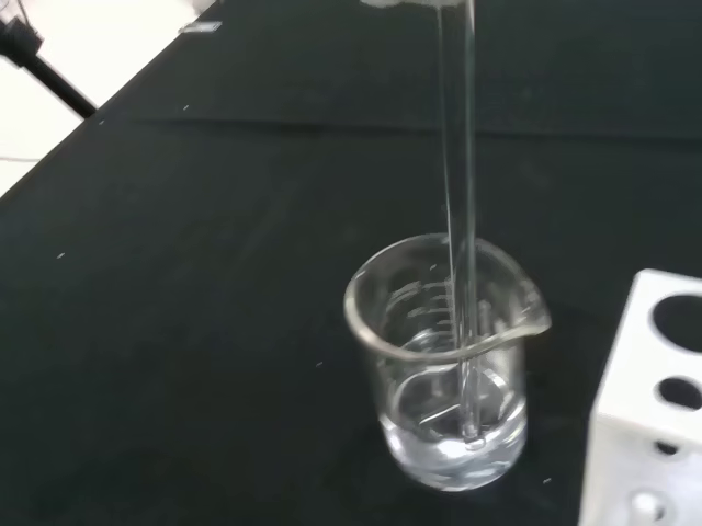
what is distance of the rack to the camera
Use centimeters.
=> 21.2
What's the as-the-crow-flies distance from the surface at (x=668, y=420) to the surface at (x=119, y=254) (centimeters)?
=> 36.9
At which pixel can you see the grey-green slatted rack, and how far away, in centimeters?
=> can't see any grey-green slatted rack
